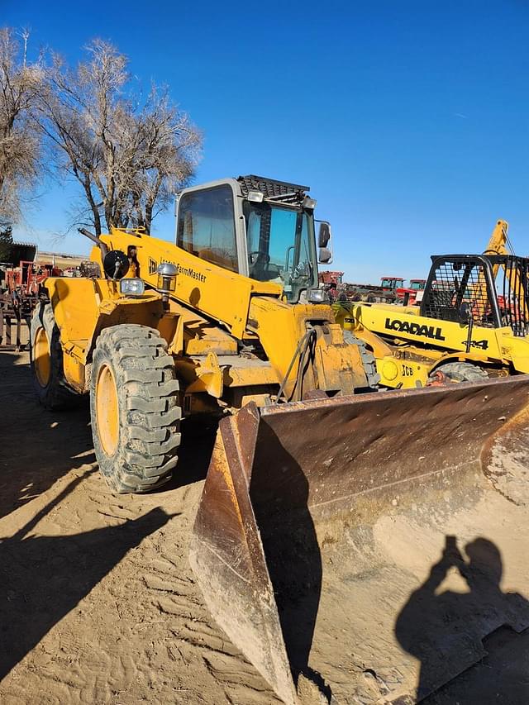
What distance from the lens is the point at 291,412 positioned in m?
2.77

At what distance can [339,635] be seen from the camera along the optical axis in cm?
268

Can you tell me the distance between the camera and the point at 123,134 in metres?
21.7

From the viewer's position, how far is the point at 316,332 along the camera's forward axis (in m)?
4.47

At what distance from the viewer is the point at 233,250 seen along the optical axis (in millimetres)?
5145

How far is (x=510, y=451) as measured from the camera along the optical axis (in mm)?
4191

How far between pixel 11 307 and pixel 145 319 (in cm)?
956

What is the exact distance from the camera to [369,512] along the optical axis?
11.6 feet

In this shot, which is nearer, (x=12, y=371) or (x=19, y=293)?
(x=12, y=371)

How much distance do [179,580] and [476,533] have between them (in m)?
2.18

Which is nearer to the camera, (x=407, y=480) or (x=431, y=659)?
(x=431, y=659)

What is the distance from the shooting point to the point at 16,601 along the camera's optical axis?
9.73 feet

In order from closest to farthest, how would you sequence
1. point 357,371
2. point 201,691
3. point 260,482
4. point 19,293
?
point 201,691, point 260,482, point 357,371, point 19,293

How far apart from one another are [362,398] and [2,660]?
237 centimetres

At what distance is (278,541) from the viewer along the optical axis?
3.09 metres

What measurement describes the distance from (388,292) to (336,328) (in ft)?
71.8

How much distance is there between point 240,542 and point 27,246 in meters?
36.6

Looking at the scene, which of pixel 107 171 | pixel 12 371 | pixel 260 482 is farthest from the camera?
pixel 107 171

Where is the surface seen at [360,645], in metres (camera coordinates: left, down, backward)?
(-0.51, 1.56, -2.64)

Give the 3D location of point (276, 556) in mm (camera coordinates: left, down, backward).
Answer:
(-73, 1243, -3016)

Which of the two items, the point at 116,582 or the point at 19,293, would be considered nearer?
the point at 116,582

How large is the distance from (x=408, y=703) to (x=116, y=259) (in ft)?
16.6

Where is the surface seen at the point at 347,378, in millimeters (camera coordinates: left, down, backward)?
(-764, 243, -4559)
